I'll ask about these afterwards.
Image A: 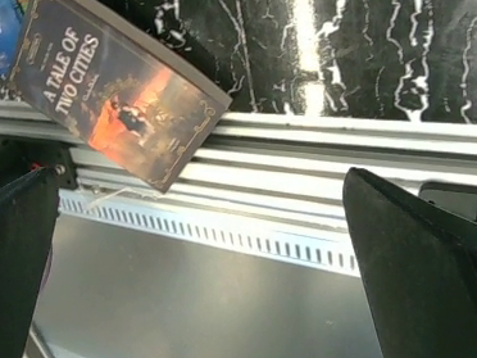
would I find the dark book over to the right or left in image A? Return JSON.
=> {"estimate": "left"}
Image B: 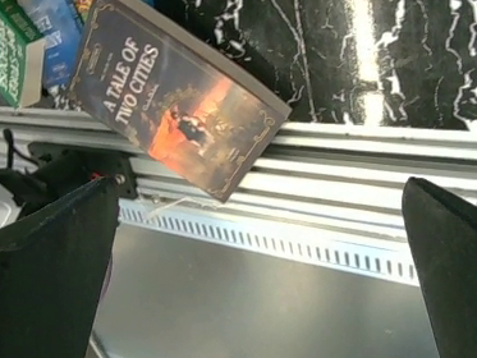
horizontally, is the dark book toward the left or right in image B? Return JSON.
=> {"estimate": "left"}
